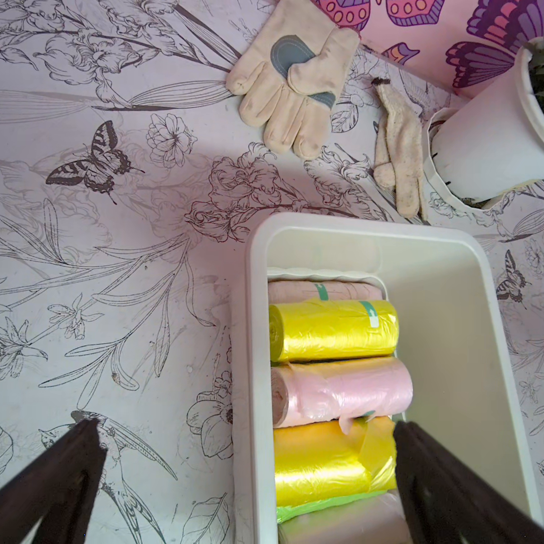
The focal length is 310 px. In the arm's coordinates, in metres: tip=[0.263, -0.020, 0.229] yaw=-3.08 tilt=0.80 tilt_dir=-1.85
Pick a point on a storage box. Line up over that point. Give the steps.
Storage box: pixel (254, 330)
Spot straight below the gripper: (177, 384)
Error right in the image ~ 0.026 m
Error up in the image ~ 0.037 m
Image right, in the arm's axes = (cos(yaw), sin(yaw)) = (cos(-3.08), sin(-3.08)) = (-0.998, -0.062)
Image up, in the arm's axes = (-sin(yaw), cos(yaw)) = (0.062, -0.998)
Move = error right * image right + error up * image up = 0.026 * (-0.998, -0.062) + 0.037 * (0.062, -0.998) = (-0.024, -0.039) m
New position = tip + move = (0.263, -0.020) + (-0.024, -0.039) = (0.239, -0.059) m
Distance to move = sqrt((-0.024)**2 + (-0.039)**2) = 0.046 m
Lined up to begin with (within 0.02 m)? 0.046 >= 0.02, so no
